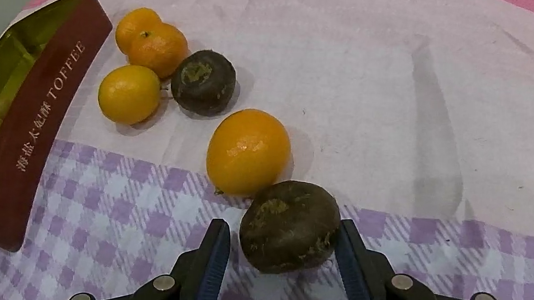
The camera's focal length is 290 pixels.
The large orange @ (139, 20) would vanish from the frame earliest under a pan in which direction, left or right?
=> right
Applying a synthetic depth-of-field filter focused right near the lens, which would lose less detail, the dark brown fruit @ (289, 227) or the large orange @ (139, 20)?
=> the dark brown fruit
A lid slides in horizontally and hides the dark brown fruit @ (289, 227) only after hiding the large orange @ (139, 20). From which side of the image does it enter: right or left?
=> left
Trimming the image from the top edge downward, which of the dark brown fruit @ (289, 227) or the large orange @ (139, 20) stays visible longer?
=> the dark brown fruit
